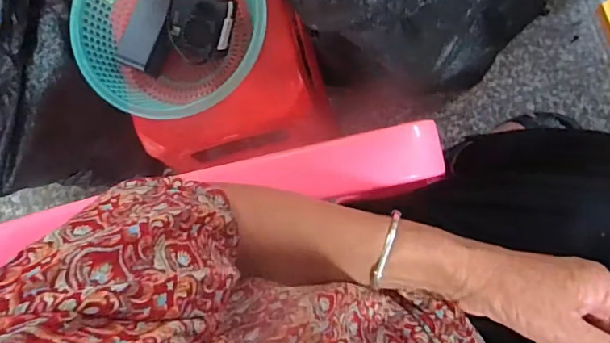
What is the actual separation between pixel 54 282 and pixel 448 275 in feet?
0.814

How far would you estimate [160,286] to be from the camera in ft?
0.738

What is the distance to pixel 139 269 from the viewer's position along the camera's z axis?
0.237 meters

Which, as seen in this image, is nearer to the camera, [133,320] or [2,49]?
[133,320]

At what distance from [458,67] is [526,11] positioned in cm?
22.6

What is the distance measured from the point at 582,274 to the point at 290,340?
0.645 feet

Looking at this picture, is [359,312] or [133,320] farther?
[359,312]

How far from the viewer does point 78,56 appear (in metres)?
0.607

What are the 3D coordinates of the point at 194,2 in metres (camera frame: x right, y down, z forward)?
(-0.141, -0.214, 0.619)

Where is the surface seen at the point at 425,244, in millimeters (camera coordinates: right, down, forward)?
(81, 49, 353)

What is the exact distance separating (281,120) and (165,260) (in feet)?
1.475

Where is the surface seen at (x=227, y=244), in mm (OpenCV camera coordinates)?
(-53, 48, 338)

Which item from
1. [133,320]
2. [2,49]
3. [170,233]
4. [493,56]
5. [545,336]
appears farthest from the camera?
[493,56]

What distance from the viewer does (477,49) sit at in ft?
2.664

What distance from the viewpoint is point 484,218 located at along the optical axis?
64.4 centimetres

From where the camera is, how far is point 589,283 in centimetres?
32.8

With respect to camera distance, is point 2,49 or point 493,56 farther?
point 493,56

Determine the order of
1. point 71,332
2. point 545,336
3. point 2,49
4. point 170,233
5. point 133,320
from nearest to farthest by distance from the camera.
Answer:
point 71,332 < point 133,320 < point 170,233 < point 545,336 < point 2,49

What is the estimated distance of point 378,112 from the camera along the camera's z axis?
0.928m

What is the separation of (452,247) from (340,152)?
132mm

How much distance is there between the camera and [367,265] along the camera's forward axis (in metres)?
0.368

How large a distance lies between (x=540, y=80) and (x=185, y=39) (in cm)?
64.3

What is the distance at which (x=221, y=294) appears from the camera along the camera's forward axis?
27.3cm
